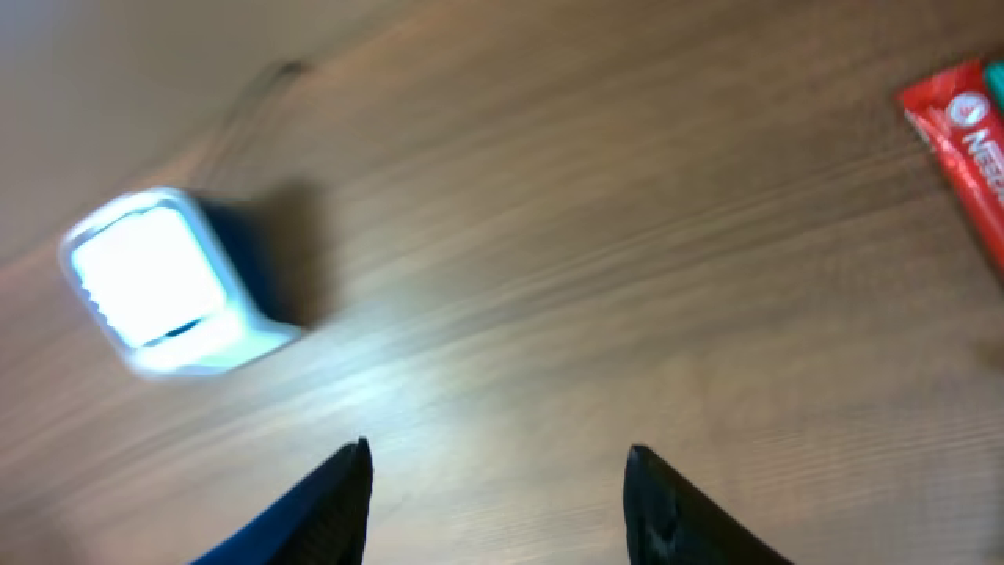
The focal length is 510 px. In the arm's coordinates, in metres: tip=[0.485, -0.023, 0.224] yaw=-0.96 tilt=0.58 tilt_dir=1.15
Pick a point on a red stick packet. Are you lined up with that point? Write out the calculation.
Red stick packet: at (953, 115)
Spot straight below the gripper: (617, 358)
Offset right in the image ≈ 0.167 m
Offset up in the image ≈ 0.129 m
Image right, in the arm's axes = (cos(yaw), sin(yaw)) = (cos(-0.96), sin(-0.96)) = (0.574, -0.819)
Image up, in the arm's axes = (-sin(yaw), cos(yaw)) = (0.819, 0.574)
Move = offset right × image right + offset up × image up = 0.167 × (0.574, -0.819) + 0.129 × (0.819, 0.574) = (0.202, -0.063) m
New position = tip + move = (0.485, -0.023) + (0.202, -0.063) = (0.687, -0.086) m
Distance to move = √(0.202² + (-0.063)²) = 0.212 m
Lined up (within 0.02 m)? 0.212 ≥ 0.02, so no
